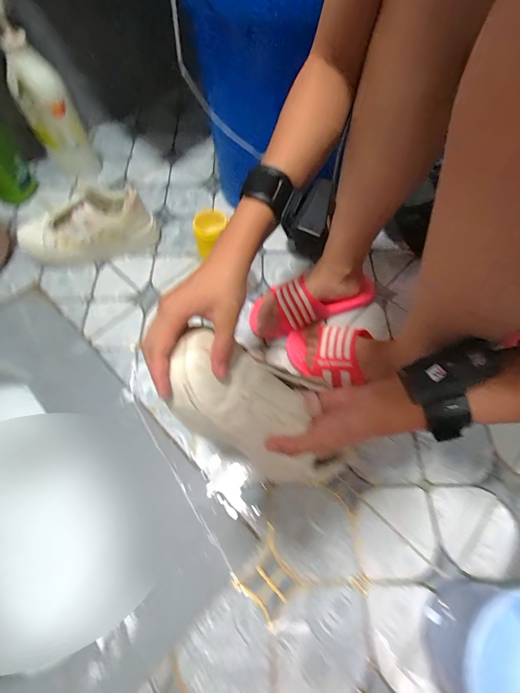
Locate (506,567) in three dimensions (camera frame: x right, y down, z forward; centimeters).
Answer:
(29.7, 26.5, 37.0)

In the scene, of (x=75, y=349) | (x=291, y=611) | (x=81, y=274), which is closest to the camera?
(x=291, y=611)

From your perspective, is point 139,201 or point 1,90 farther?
point 1,90

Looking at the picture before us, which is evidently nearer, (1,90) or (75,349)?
(75,349)

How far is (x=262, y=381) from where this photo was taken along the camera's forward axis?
303mm

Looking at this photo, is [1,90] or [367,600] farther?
[1,90]

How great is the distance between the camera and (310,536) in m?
0.39

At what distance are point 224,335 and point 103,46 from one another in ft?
2.98

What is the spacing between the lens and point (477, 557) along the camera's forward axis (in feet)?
1.22

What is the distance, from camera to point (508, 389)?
9.99 inches

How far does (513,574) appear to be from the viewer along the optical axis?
1.208 feet

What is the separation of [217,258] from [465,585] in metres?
0.46

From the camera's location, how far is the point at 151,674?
331 mm

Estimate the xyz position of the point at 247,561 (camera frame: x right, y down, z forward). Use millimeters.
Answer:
(-15, 268, 382)

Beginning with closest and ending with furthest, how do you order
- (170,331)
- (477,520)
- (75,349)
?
(170,331) < (477,520) < (75,349)

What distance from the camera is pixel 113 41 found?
749 millimetres

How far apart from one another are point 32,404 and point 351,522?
1.993 feet

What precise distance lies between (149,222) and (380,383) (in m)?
0.52

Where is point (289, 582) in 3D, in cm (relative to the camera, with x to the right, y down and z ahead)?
(3.6, 28.4, 36.9)

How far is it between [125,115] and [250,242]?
78.7cm

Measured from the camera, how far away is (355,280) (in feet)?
1.62

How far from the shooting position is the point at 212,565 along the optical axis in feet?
1.25

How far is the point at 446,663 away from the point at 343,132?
0.57 meters
